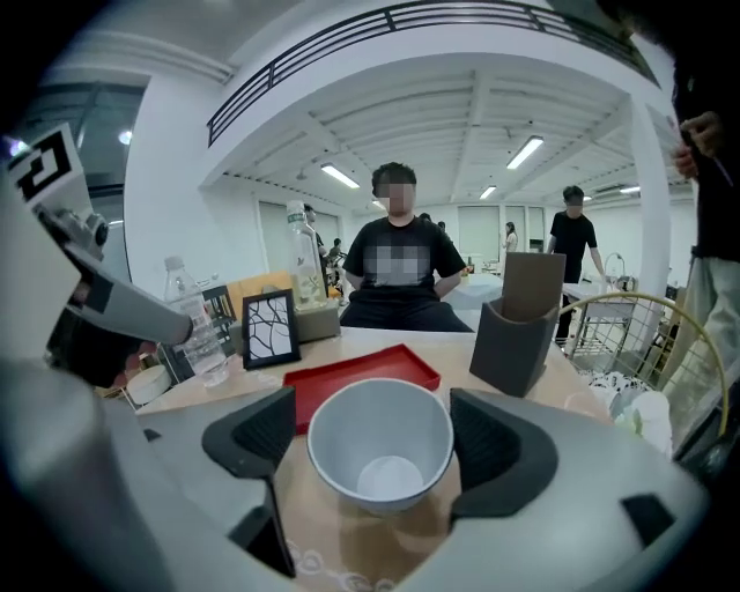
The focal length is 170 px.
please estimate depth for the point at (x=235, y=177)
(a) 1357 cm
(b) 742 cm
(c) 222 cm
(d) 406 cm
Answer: c
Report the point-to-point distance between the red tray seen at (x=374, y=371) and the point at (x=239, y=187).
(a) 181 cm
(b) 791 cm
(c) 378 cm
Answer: c
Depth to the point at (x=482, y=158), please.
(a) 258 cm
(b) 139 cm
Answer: a
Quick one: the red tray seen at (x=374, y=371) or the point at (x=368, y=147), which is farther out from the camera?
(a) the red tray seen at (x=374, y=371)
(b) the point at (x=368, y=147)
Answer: b
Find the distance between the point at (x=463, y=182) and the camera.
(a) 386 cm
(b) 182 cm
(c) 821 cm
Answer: a
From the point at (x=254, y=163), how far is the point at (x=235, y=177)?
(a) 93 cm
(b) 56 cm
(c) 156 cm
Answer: b
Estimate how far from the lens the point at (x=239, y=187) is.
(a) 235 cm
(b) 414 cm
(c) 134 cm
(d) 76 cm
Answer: a
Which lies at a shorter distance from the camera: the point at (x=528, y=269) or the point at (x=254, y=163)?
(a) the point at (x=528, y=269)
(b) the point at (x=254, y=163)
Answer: a
